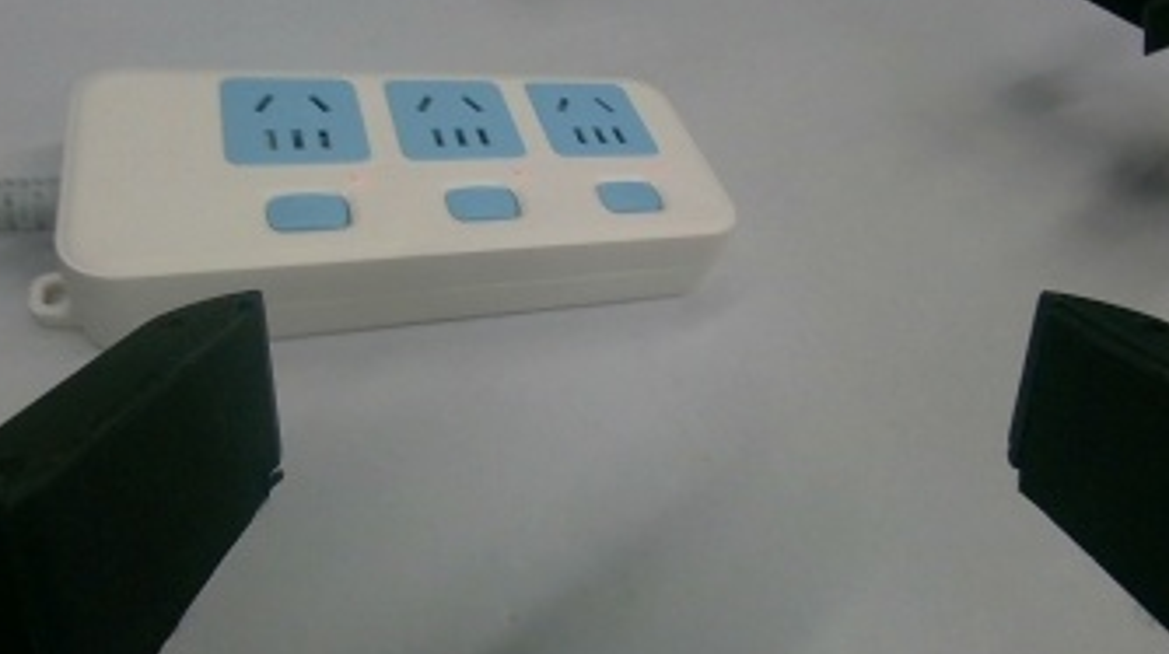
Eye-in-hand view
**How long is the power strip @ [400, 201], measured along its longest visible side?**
Approximately 16.6 cm.

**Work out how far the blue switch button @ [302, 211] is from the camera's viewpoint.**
Somewhere near 17.5 cm.

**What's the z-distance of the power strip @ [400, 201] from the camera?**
Estimated at 18.6 cm.

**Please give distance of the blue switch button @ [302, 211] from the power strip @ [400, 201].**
It comes to 2.3 cm.

